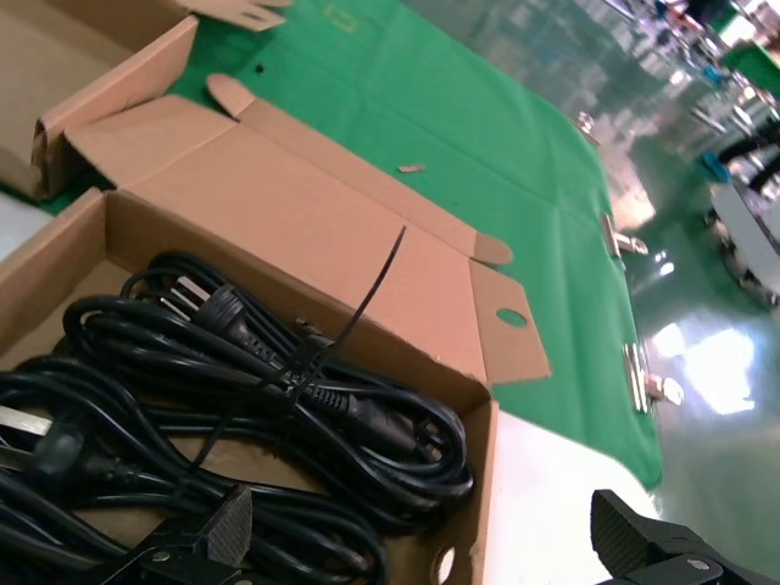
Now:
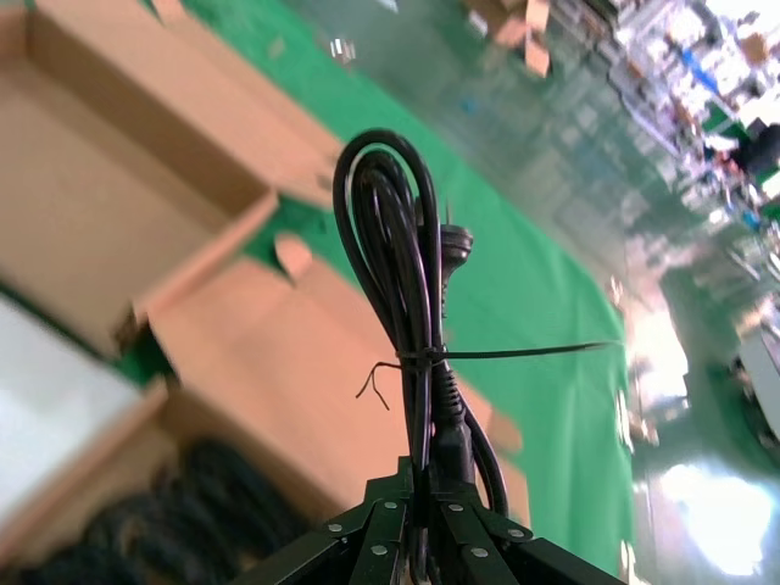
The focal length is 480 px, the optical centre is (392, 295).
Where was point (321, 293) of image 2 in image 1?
[270, 130]
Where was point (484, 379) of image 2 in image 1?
[463, 205]
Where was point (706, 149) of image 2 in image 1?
[658, 5]
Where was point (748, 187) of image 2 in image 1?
[706, 39]
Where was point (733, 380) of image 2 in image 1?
[709, 232]
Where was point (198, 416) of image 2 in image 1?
[147, 229]
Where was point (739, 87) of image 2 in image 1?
out of view
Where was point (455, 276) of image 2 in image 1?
[415, 112]
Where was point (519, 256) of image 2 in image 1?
[481, 94]
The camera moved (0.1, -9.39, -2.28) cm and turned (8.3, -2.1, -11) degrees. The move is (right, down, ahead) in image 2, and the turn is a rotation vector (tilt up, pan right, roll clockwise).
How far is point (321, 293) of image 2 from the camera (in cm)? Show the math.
Same point in image 1: (270, 130)
Lens distortion: small
Without the rotation = (270, 130) rotated by (-8.3, 2.1, 11) degrees = (319, 188)
Shift in y = 188 - 293 = -105 px
Pixels from centre = 188 - 295 = -107 px
Depth = (focal length · move down - pixels from centre · move ahead) / shift = (480 · (-9.39) - (-107) · (-2.28)) / (-105) = (-4507.2 - 243.96) / (-105) = -4751.16 / (-105) = 45.2 cm
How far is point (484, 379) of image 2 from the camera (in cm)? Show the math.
Same point in image 1: (463, 205)
Lens distortion: small
Without the rotation = (463, 205) rotated by (-8.3, 2.1, 11) degrees = (489, 291)
Shift in y = 291 - 379 = -88 px
Pixels from centre = 291 - 295 = -4 px
Depth = (focal length · move down - pixels from centre · move ahead) / shift = (480 · (-9.39) - (-4) · (-2.28)) / (-88) = (-4507.2 - 9.12) / (-88) = -4516.32 / (-88) = 51.3 cm
